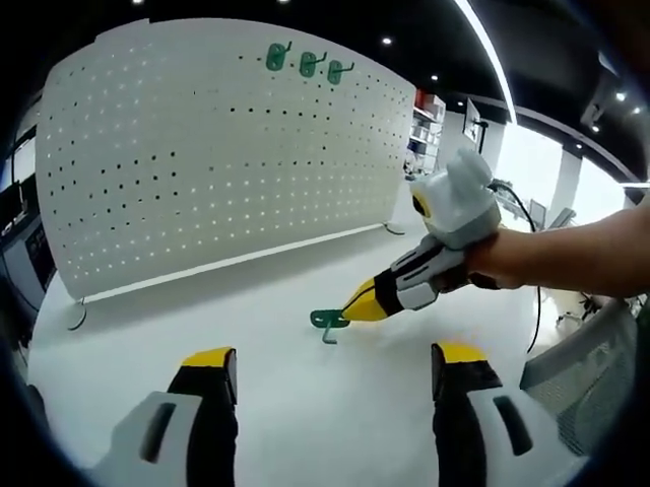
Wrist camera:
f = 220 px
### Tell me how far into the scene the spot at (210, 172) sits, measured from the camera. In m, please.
0.236 m.

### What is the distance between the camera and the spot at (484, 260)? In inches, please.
6.0 in.

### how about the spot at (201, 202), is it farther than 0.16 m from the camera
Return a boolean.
True

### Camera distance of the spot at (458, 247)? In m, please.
0.156 m.

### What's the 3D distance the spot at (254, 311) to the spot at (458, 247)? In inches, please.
9.1 in.

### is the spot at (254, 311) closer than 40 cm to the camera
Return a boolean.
True

